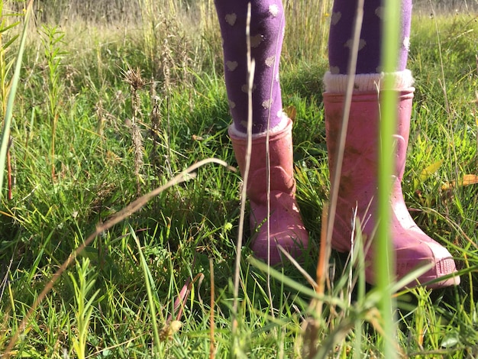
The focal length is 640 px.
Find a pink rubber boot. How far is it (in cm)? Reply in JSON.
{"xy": [366, 189], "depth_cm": 61.8}
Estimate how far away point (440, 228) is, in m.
0.636
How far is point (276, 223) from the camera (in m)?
0.671
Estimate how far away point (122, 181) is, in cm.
73.4
